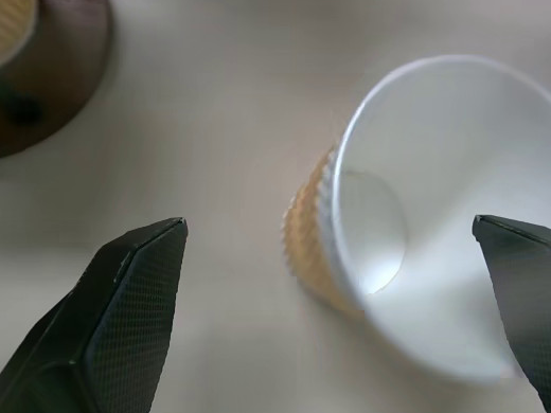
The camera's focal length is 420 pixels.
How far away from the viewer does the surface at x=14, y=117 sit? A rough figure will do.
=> 6 in.
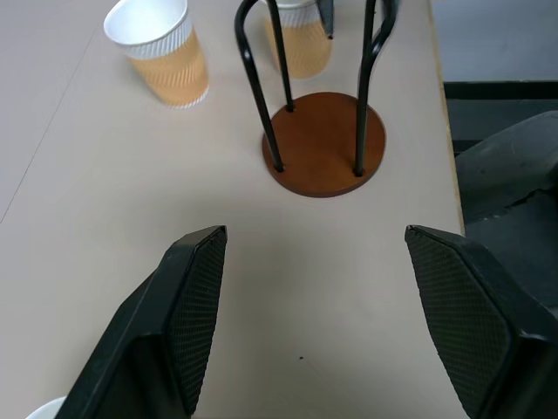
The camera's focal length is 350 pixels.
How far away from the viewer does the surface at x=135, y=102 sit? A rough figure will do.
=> 14 in.
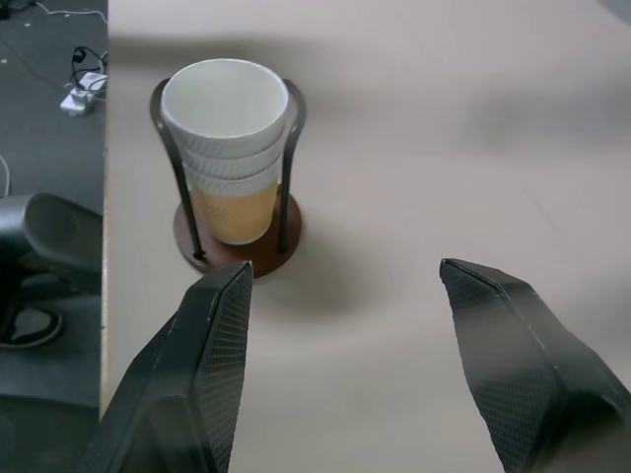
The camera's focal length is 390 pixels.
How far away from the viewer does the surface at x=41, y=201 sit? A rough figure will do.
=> 17 in.
